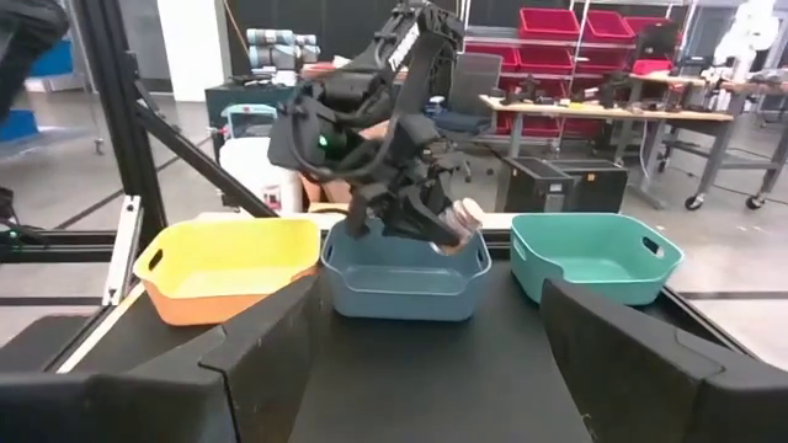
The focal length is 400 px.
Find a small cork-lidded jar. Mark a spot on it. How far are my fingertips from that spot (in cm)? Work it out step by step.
Where the fingertips would meet: pixel (434, 290), depth ≈ 10.9 cm
Small cork-lidded jar: pixel (463, 214), depth ≈ 43.1 cm
Ahead = object depth − fingertip depth = 43.1 − 10.9 = 32.2 cm
Right of the fingertips ≈ 6.3 cm
Down from the fingertips ≈ -2.7 cm
Straight-line distance = √(ahead² + right² + down²) = √(32.2² + 6.3² + (-2.7)²) = 32.9 cm
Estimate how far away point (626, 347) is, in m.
0.073
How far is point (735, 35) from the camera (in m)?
3.029
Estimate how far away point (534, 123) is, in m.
4.327
